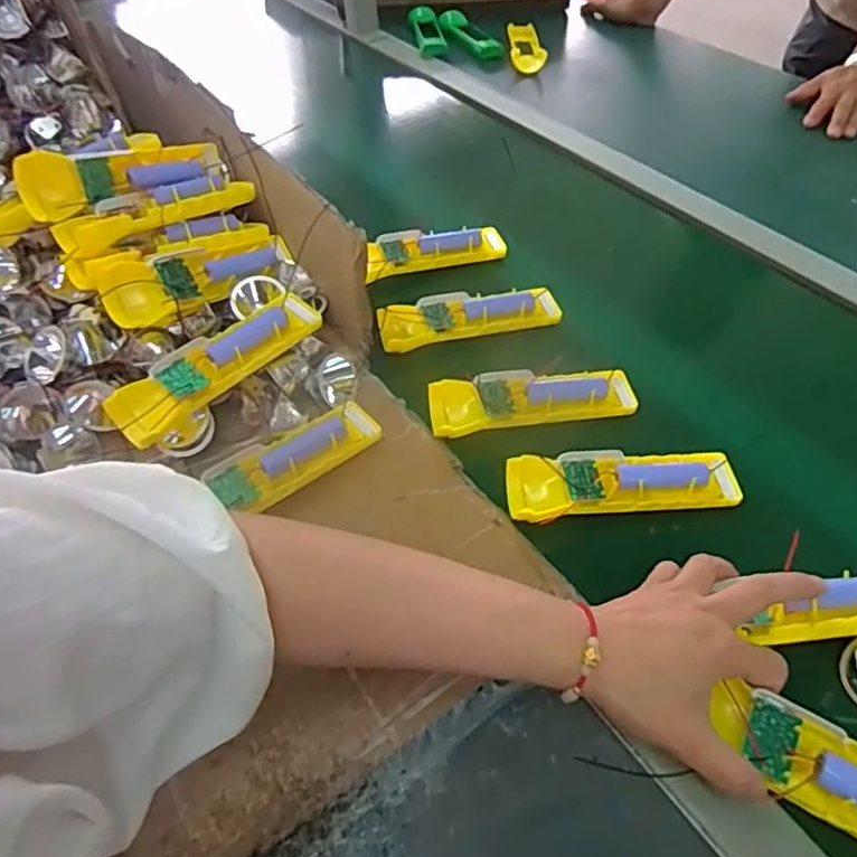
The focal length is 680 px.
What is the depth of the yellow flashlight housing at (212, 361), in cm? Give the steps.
Edge pixels: (123, 435), (317, 310)
Actual span ~ 16.7 cm
Span in pixels = sqrt((317 - 123)**2 + (435 - 310)**2) = 231 px
Depth = focal length * actual span / span in pixels = 680 * 16.7 / 231 = 49.2 cm
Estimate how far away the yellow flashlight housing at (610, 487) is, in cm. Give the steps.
Edge pixels: (506, 491), (735, 473)
Actual span ~ 16.5 cm
Span in pixels = sqrt((735 - 506)**2 + (491 - 473)**2) = 230 px
Depth = focal length * actual span / span in pixels = 680 * 16.5 / 230 = 48.8 cm
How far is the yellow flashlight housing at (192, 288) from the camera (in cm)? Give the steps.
Edge pixels: (99, 300), (292, 259)
Actual span ~ 15.6 cm
Span in pixels = sqrt((292 - 99)**2 + (300 - 259)**2) = 197 px
Depth = focal length * actual span / span in pixels = 680 * 15.6 / 197 = 53.8 cm
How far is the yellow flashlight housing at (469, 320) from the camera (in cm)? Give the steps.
Edge pixels: (379, 333), (556, 300)
Actual span ~ 16.3 cm
Span in pixels = sqrt((556 - 379)**2 + (333 - 300)**2) = 180 px
Depth = focal length * actual span / span in pixels = 680 * 16.3 / 180 = 61.6 cm
